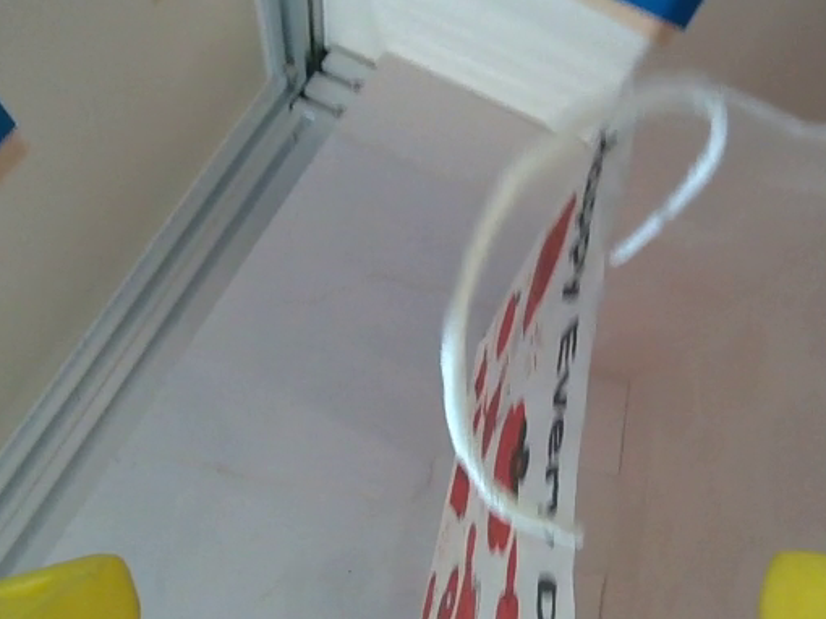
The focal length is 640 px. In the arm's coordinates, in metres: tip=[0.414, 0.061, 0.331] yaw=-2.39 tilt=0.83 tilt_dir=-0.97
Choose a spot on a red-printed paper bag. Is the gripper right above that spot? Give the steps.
Red-printed paper bag: pixel (498, 613)
Spot straight below the gripper: (364, 593)
Offset right in the image ≈ 0.037 m
Offset up in the image ≈ -0.007 m
Image right, in the arm's axes = (cos(yaw), sin(yaw)) = (cos(-2.39), sin(-2.39)) = (-0.731, -0.683)
Image up, in the arm's axes = (-sin(yaw), cos(yaw)) = (0.683, -0.731)
Move = offset right × image right + offset up × image up = 0.037 × (-0.731, -0.683) + (-0.007) × (0.683, -0.731) = (-0.032, -0.020) m
New position = tip + move = (0.414, 0.061) + (-0.032, -0.020) = (0.382, 0.041) m
Distance to move = √((-0.032)² + (-0.020)²) = 0.038 m
Lined up (within 0.02 m)? 0.038 ≥ 0.02, so no
